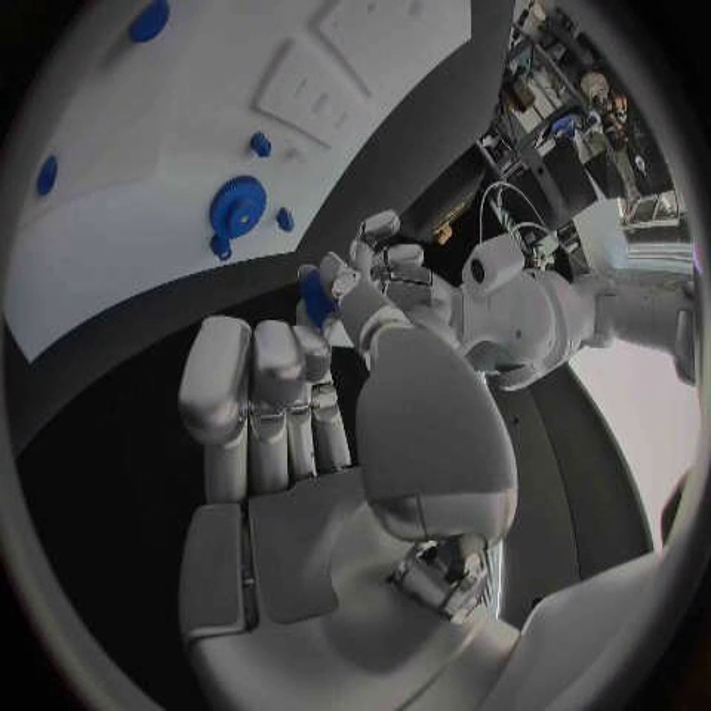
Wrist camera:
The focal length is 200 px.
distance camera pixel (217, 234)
Around 16.8 centimetres.
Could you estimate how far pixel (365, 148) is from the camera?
Around 21.9 centimetres.
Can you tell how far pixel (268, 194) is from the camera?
Around 18.4 centimetres.
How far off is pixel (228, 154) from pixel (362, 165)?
Around 20.6 centimetres.
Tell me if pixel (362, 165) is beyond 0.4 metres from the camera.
No.
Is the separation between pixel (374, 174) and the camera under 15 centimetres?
No.
